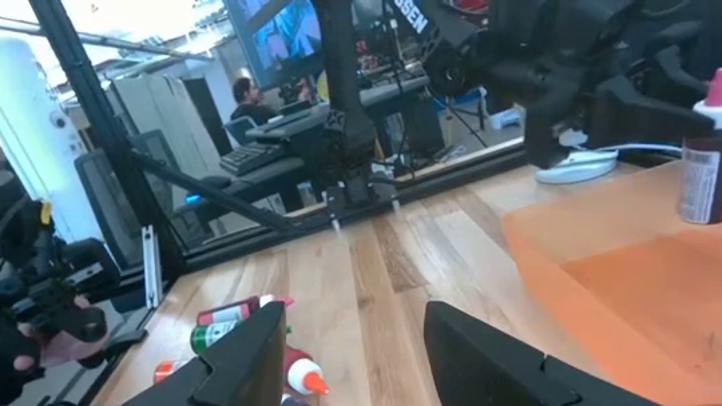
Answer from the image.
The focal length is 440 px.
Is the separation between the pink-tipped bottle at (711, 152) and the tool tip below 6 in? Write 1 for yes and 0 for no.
0
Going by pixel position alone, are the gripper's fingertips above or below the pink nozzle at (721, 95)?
below
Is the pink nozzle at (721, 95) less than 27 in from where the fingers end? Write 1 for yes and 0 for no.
1
